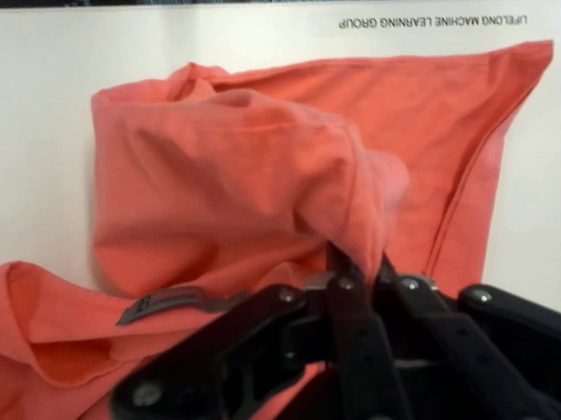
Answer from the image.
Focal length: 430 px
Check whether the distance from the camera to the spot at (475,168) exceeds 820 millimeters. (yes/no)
No.
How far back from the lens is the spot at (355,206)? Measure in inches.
5.8 inches.
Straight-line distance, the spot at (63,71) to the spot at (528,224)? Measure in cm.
36.9 centimeters.
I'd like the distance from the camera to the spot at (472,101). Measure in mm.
335 millimeters.
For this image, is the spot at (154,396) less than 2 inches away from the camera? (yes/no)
No.
